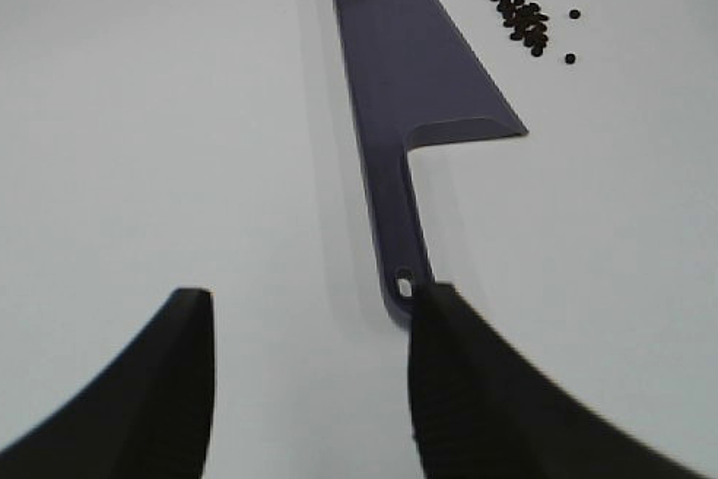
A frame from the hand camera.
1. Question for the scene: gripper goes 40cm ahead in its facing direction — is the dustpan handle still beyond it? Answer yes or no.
no
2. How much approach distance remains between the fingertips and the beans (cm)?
34.1
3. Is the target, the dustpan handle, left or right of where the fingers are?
right
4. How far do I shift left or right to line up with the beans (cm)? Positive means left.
-14.0
